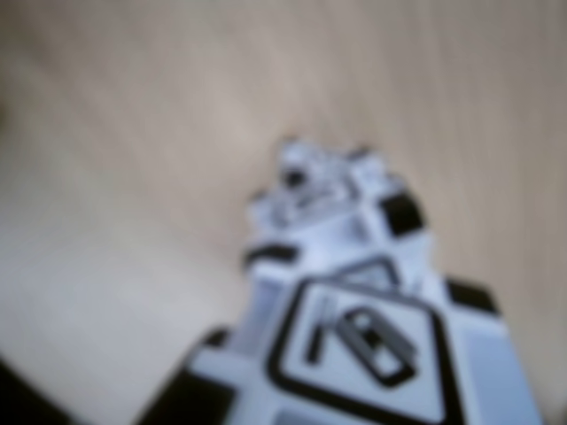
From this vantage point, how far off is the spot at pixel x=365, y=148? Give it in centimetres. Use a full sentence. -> From where the picture was taken, the spot at pixel x=365, y=148 is about 14.7 centimetres away.
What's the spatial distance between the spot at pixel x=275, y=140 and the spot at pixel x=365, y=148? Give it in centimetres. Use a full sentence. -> A straight line from the spot at pixel x=275, y=140 to the spot at pixel x=365, y=148 would be 6.0 centimetres long.
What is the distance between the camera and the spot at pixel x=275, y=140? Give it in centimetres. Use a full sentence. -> The depth at the spot at pixel x=275, y=140 is 14.4 centimetres.
